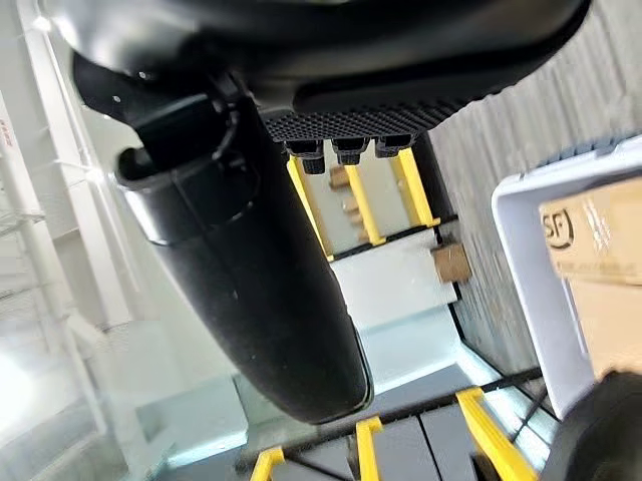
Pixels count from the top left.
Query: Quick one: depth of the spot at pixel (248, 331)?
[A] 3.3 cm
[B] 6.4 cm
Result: B
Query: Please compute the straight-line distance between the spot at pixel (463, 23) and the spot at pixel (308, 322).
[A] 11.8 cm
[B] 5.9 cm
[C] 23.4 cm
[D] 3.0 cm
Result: B
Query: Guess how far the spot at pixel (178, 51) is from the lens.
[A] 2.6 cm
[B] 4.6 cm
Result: B
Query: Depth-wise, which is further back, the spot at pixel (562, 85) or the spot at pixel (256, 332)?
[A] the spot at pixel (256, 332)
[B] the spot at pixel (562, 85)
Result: B
